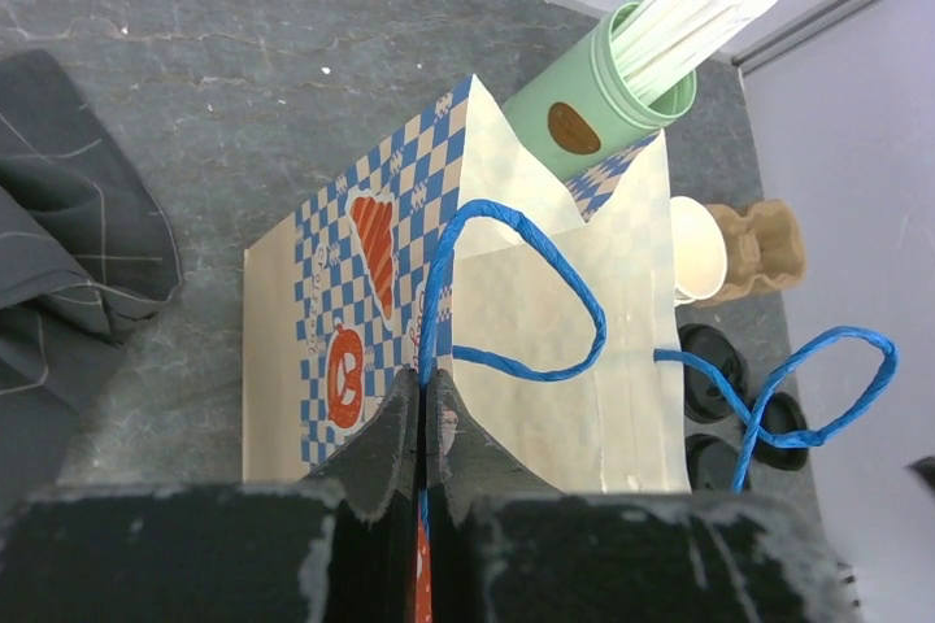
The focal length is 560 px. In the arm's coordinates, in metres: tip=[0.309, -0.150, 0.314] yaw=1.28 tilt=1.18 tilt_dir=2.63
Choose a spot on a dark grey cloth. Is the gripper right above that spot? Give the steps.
Dark grey cloth: pixel (26, 266)
Going straight down, the gripper lands at: (238, 425)
Error right in the image ≈ -0.121 m
Error up in the image ≈ 0.070 m
Image right, in the arm's axes = (cos(yaw), sin(yaw)) = (cos(1.28), sin(1.28)) = (0.287, 0.958)
Image up, in the arm's axes = (-sin(yaw), cos(yaw)) = (-0.958, 0.287)
Move = error right × image right + error up × image up = -0.121 × (0.287, 0.958) + 0.070 × (-0.958, 0.287) = (-0.102, -0.096) m
Goal = tip + move = (0.309, -0.150) + (-0.102, -0.096) = (0.207, -0.246) m
Distance to move = √((-0.102)² + (-0.096)²) = 0.140 m
Lined up (within 0.02 m)? 0.140 ≥ 0.02, so no
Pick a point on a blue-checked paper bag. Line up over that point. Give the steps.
Blue-checked paper bag: pixel (335, 266)
Going straight down, the gripper lands at: (238, 425)
Error right in the image ≈ 0.005 m
Error up in the image ≈ 0.062 m
Image right, in the arm's axes = (cos(yaw), sin(yaw)) = (cos(1.28), sin(1.28)) = (0.287, 0.958)
Image up, in the arm's axes = (-sin(yaw), cos(yaw)) = (-0.958, 0.287)
Move = error right × image right + error up × image up = 0.005 × (0.287, 0.958) + 0.062 × (-0.958, 0.287) = (-0.058, 0.023) m
Goal = tip + move = (0.309, -0.150) + (-0.058, 0.023) = (0.251, -0.127) m
Distance to move = √((-0.058)² + 0.023²) = 0.062 m
Lined up before the move (within 0.02 m)? 0.062 ≥ 0.02, so no
